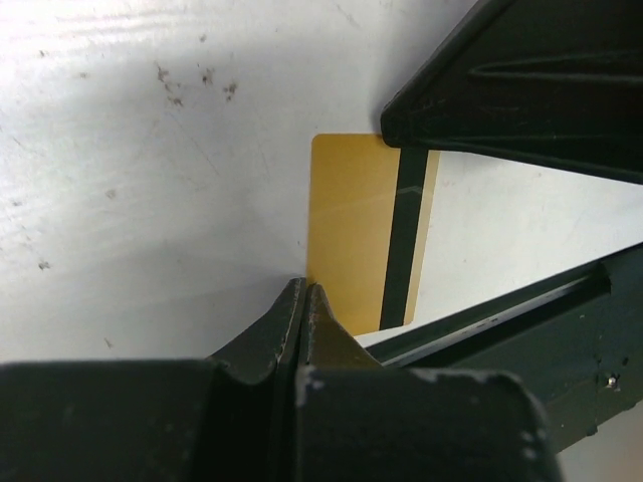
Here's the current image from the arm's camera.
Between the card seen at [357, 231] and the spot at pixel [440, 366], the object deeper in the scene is the spot at pixel [440, 366].
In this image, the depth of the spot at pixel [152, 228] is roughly 12.3 cm.
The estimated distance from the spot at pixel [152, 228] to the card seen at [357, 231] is 7.3 cm.
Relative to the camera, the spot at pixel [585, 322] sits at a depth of 23.9 cm.
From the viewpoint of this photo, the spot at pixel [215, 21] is 10.9 cm away.
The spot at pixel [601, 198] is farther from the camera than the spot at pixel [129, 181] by 8.6 cm.
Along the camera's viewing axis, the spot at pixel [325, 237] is 14.8 cm out.
